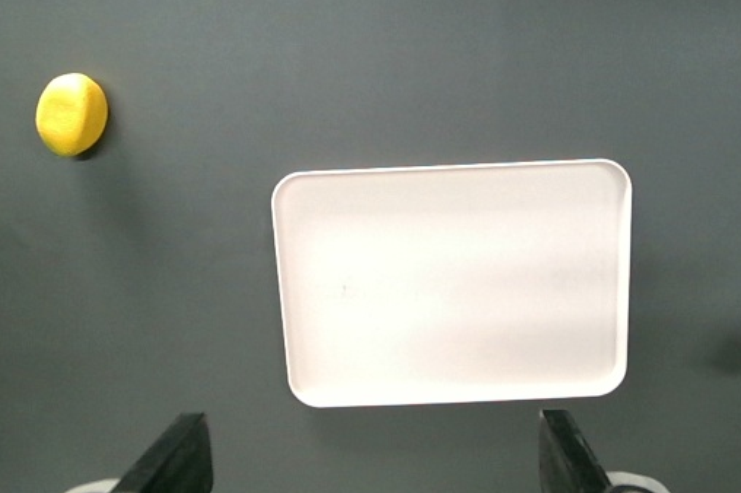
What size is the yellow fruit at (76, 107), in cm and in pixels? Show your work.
Actual span: about 7.7 cm
Edge pixels: (43, 141), (98, 86)
Span in pixels = sqrt((98 - 43)^2 + (141 - 86)^2) = 78 px
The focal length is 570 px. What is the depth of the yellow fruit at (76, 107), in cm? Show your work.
Depth = focal length * actual span / span in pixels = 570 * 7.7 / 78 = 56.3 cm
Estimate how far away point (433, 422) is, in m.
0.641
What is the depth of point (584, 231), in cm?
59.7
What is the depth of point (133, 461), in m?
0.642
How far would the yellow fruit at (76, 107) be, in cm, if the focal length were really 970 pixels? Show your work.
Depth = focal length * actual span / span in pixels = 970 * 7.7 / 78 = 95.8 cm
